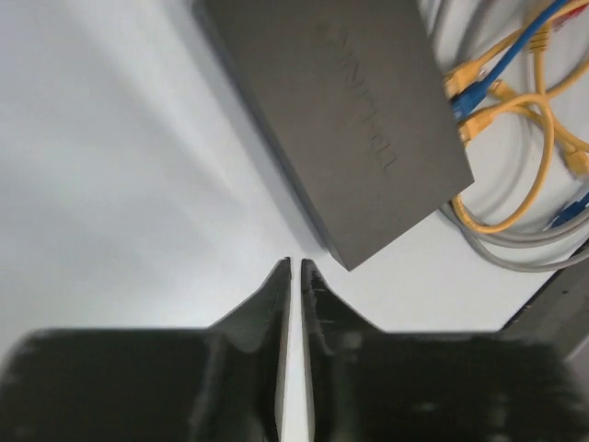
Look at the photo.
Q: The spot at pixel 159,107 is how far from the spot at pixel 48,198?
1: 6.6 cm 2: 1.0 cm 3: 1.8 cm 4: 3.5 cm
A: 1
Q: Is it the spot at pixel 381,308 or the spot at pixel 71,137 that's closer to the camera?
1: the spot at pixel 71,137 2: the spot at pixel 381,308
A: 1
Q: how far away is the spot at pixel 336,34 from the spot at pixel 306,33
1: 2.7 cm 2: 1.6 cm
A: 2
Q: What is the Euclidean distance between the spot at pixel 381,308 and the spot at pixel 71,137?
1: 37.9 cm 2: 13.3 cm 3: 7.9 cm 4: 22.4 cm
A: 4
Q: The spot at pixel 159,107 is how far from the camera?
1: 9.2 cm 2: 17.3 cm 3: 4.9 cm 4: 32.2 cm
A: 2
